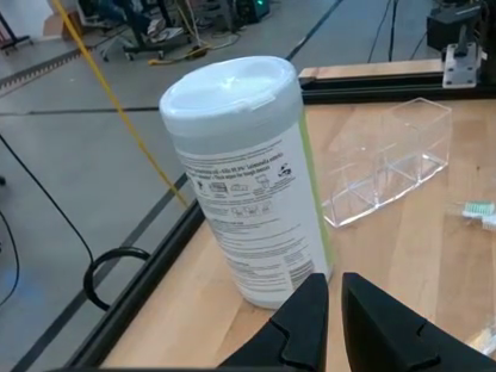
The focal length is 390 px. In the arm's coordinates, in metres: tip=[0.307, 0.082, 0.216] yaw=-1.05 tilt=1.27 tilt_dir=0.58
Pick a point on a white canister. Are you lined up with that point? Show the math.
White canister: at (243, 179)
Spot straight below the gripper: below the image
Gap right in the image ≈ -0.059 m
Gap up in the image ≈ 0.164 m
Image right, in the arm's axes = (cos(yaw), sin(yaw)) = (cos(-1.05), sin(-1.05)) = (0.498, -0.867)
Image up, in the arm's axes = (-sin(yaw), cos(yaw)) = (0.867, 0.498)
Move = gap right × image right + gap up × image up = -0.059 × (0.498, -0.867) + 0.164 × (0.867, 0.498) = (0.113, 0.133) m
New position = tip + move = (0.307, 0.082) + (0.113, 0.133) = (0.420, 0.215) m
Distance to move = √(0.113² + 0.133²) = 0.175 m
Lined up (within 0.02 m)? 0.175 ≥ 0.02, so no
